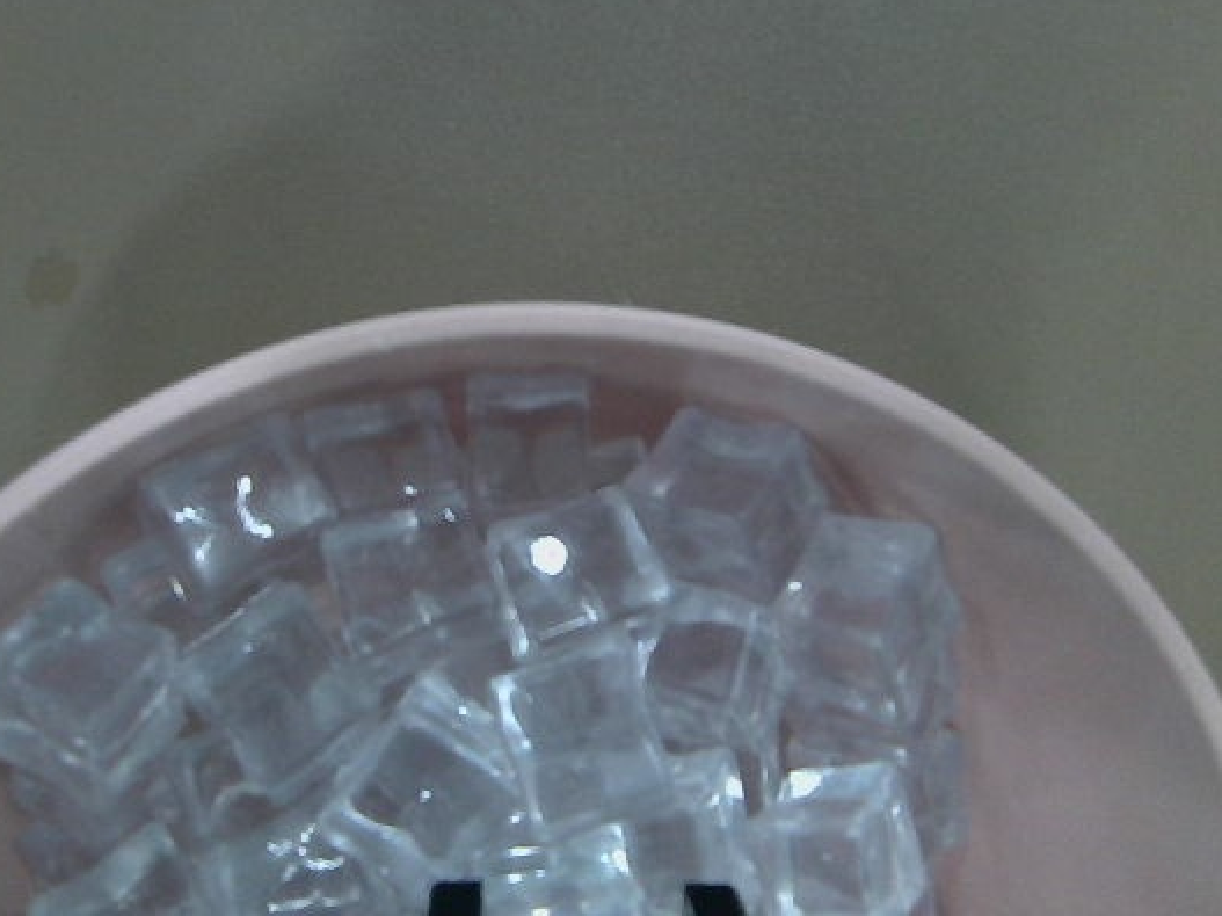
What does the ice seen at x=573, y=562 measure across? 2.4 cm
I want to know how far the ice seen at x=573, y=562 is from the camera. 16.7 cm
